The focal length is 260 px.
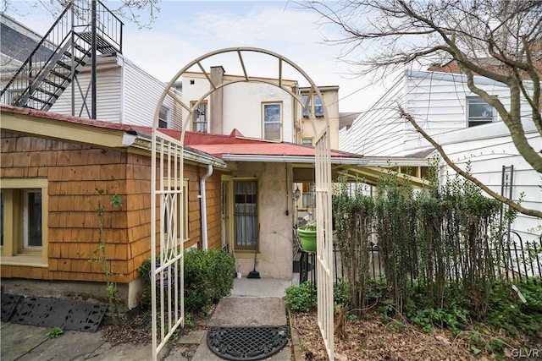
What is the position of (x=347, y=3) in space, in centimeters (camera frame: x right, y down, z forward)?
(99, -229, 339)

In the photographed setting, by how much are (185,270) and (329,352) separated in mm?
2119

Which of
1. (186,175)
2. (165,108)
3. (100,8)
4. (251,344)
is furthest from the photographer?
(165,108)

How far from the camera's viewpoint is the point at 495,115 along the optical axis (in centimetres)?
775

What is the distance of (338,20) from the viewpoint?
349cm

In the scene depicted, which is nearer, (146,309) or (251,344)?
(251,344)

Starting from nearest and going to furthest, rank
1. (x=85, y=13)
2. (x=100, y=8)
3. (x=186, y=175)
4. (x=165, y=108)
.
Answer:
1. (x=186, y=175)
2. (x=85, y=13)
3. (x=100, y=8)
4. (x=165, y=108)

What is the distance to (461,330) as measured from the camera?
3096 millimetres

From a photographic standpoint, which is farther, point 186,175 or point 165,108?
point 165,108

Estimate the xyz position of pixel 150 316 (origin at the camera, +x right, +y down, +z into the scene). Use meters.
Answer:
(-1.60, 1.81, 3.48)

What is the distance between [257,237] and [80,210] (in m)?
4.22

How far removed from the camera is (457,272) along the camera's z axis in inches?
137

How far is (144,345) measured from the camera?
9.81ft

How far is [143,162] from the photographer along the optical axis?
374 cm

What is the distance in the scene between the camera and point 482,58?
381 centimetres

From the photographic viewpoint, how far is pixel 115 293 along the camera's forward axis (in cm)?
337

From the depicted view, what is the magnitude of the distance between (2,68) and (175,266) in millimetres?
9222

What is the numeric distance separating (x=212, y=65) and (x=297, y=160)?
7899mm

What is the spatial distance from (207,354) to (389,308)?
2.31m

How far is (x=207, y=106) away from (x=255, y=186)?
638 cm

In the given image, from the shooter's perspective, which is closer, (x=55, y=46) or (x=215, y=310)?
(x=215, y=310)

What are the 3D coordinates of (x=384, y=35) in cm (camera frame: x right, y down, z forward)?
(152, -195, 353)

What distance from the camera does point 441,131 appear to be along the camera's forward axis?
8.15 meters
